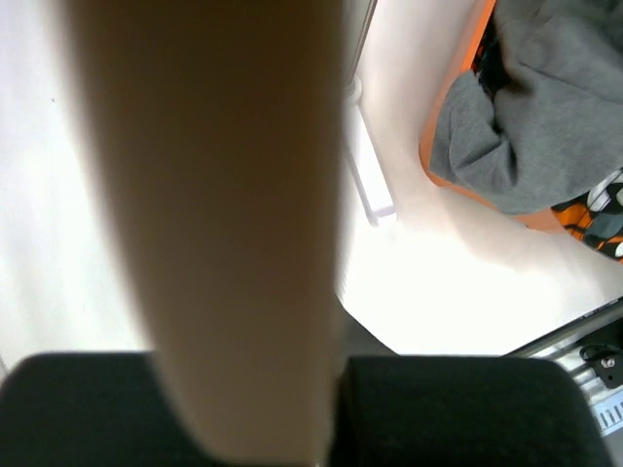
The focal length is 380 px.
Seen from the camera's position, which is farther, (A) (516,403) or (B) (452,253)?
(B) (452,253)

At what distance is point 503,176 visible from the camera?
31.8 centimetres

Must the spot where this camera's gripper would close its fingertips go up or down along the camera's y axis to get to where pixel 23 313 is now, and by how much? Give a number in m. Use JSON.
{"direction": "down", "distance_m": 0.070}

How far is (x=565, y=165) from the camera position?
0.293m

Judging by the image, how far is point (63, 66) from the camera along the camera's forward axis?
482mm

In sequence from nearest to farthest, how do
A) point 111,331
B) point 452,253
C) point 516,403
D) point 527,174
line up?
point 516,403, point 527,174, point 111,331, point 452,253

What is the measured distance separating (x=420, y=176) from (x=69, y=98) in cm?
46.3

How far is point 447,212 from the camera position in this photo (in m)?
0.504

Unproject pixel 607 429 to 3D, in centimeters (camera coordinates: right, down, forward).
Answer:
(37.7, 24.6, 48.1)

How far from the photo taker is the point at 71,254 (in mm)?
450

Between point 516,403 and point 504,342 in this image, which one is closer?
point 516,403

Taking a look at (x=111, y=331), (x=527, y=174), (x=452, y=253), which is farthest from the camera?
(x=452, y=253)

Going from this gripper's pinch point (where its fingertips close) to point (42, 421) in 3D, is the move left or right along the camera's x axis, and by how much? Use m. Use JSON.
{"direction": "left", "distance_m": 0.020}

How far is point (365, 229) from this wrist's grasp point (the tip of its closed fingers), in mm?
348

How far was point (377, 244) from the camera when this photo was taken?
1.601 feet

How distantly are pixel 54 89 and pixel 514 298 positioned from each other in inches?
25.72

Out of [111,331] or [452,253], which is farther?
[452,253]

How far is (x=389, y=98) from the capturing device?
51.9 centimetres

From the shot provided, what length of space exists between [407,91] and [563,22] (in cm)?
19.2

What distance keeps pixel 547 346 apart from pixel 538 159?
0.309 metres

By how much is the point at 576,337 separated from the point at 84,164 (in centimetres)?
67.2

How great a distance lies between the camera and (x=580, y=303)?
1.658ft

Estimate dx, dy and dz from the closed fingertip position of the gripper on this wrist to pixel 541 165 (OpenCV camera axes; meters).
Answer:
(0.184, -0.076, 0.150)

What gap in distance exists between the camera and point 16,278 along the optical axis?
440 mm

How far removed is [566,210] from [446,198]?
0.183 metres

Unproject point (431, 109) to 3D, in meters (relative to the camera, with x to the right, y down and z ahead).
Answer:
(0.164, -0.176, 0.522)

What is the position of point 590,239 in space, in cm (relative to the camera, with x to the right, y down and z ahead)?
(23.9, 0.2, 32.3)
